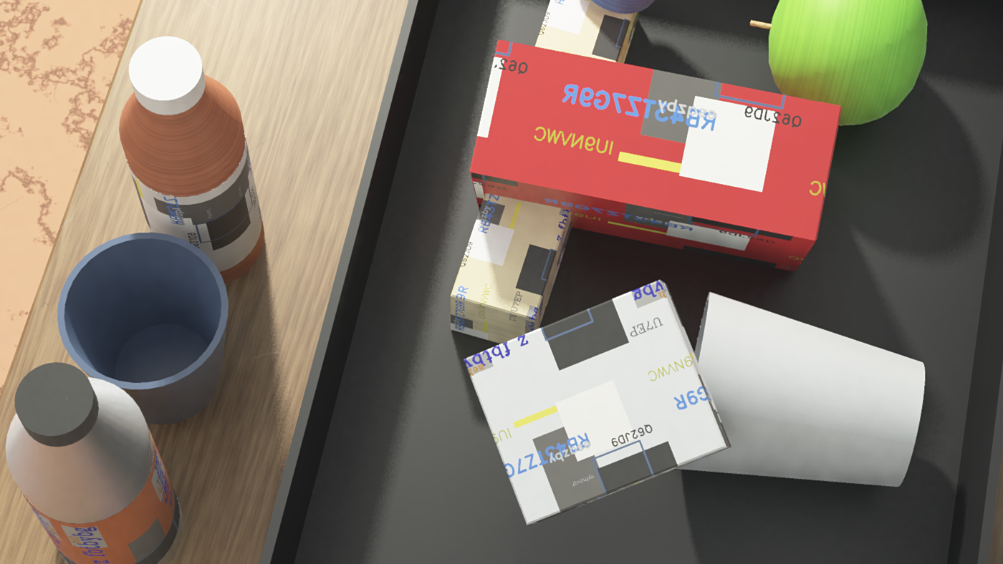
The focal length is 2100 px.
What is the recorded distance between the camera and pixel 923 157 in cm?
104.3

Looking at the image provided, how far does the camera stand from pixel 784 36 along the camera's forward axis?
39.38 inches

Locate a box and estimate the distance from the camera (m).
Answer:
[656, 154], 0.940 m

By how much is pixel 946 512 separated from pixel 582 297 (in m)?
0.198

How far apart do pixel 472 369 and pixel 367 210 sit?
10.6 centimetres

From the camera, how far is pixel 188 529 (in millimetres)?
963

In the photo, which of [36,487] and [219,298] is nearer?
[36,487]

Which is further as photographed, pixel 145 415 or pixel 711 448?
pixel 145 415

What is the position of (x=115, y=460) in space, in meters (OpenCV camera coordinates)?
(-0.153, 0.071, 0.834)

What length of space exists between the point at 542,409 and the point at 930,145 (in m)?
0.277

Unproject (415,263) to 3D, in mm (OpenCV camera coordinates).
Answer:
(-42, -9, 1015)

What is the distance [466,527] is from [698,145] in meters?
0.204

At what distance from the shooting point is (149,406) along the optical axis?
3.089 ft

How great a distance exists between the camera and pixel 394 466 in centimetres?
97.4

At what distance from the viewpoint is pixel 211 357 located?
0.920m

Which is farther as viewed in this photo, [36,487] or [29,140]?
[29,140]

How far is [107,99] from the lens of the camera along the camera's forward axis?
1050 mm

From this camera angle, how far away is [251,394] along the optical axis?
3.247ft
